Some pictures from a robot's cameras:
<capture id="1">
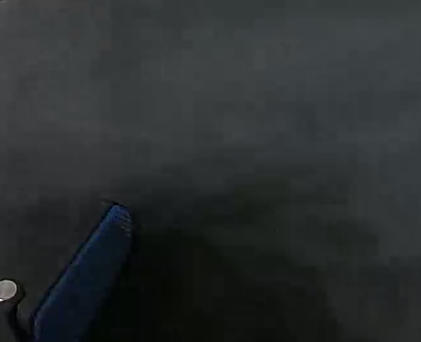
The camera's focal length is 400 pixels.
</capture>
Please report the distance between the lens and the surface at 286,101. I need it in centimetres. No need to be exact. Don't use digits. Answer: Twelve centimetres.
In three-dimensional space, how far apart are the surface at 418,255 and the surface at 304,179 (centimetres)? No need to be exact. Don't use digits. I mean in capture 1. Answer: Four centimetres.
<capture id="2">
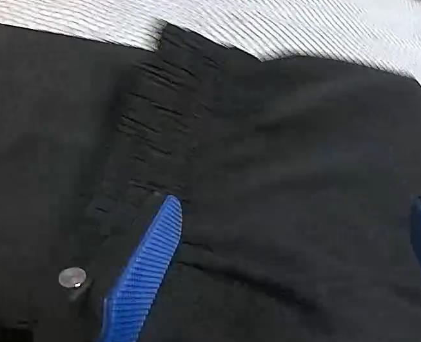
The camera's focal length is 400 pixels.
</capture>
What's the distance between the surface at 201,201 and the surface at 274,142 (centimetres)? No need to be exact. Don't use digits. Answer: Eight centimetres.
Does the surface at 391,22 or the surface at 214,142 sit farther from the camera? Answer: The surface at 391,22.
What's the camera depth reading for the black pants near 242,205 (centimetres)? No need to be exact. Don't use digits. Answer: Twenty-five centimetres.
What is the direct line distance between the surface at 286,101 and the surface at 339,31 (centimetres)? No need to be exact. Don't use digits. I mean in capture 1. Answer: Three centimetres.
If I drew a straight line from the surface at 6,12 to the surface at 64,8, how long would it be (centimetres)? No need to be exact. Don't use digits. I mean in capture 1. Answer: Four centimetres.
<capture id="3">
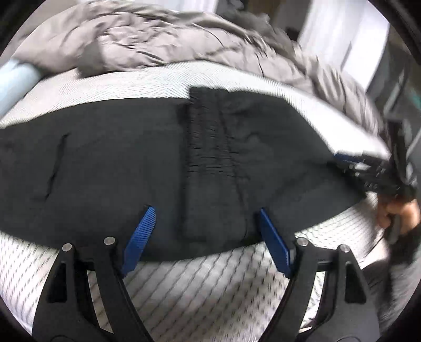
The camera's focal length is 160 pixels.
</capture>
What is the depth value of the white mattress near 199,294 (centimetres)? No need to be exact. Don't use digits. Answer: Nine centimetres.
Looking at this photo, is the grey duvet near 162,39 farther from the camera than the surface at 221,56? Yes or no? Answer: No.
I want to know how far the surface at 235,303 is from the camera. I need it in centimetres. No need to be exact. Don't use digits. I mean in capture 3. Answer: Nine centimetres.
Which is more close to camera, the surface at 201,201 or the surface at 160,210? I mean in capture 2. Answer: The surface at 160,210.
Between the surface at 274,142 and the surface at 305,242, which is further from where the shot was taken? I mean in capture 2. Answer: The surface at 274,142.
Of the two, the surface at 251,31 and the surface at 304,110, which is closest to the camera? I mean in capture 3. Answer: The surface at 304,110.
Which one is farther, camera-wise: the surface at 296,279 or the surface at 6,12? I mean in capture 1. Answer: The surface at 6,12.
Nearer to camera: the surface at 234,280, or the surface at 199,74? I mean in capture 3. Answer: The surface at 234,280.
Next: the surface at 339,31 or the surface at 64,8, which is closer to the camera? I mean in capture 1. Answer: The surface at 339,31.
